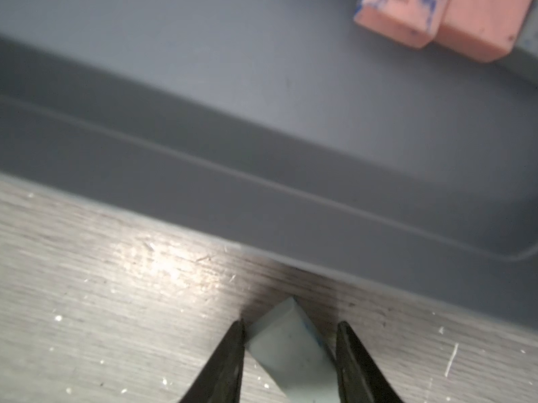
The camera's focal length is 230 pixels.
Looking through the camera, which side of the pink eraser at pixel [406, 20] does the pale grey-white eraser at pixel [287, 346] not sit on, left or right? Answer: right
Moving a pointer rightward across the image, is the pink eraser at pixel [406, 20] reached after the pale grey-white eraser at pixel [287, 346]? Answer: yes
